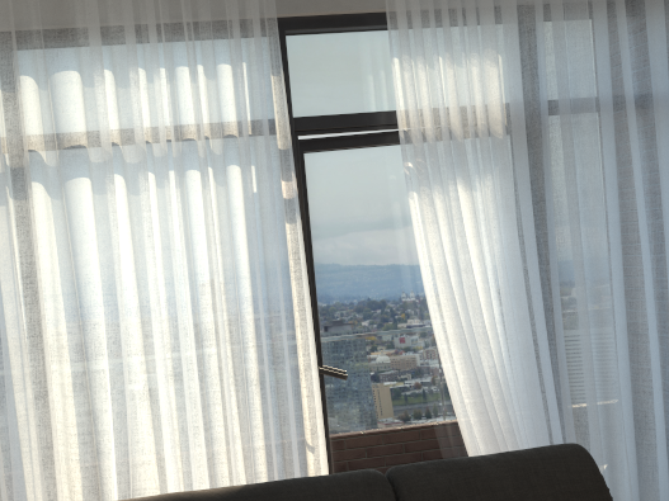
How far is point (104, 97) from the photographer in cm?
469

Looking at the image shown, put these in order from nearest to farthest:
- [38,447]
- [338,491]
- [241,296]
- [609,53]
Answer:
1. [338,491]
2. [38,447]
3. [241,296]
4. [609,53]

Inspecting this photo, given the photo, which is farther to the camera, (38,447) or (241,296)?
(241,296)

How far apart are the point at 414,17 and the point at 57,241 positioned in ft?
5.89

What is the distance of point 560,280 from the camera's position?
204 inches

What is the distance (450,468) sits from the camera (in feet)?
11.1

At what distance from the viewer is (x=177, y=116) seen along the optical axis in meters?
4.75

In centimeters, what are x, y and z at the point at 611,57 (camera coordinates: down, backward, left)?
(-87, -524, -126)

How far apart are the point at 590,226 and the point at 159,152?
195 centimetres

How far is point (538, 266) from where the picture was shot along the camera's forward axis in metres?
5.02

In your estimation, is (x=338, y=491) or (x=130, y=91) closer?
(x=338, y=491)

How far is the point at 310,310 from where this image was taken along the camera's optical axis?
15.8 feet

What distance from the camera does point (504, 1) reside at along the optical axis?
5.02 metres

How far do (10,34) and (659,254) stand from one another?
119 inches

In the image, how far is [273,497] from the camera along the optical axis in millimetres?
3238

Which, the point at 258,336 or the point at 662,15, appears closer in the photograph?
the point at 258,336

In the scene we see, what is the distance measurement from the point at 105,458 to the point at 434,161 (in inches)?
74.9

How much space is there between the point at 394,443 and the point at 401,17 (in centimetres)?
196

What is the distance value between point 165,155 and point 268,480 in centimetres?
145

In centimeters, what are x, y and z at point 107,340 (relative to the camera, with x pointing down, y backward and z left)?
(37, -464, 95)

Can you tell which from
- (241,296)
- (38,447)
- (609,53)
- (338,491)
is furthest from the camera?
(609,53)

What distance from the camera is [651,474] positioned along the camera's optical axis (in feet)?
16.8

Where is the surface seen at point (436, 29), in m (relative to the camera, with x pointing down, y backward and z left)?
(-0.95, -4.97, -0.44)
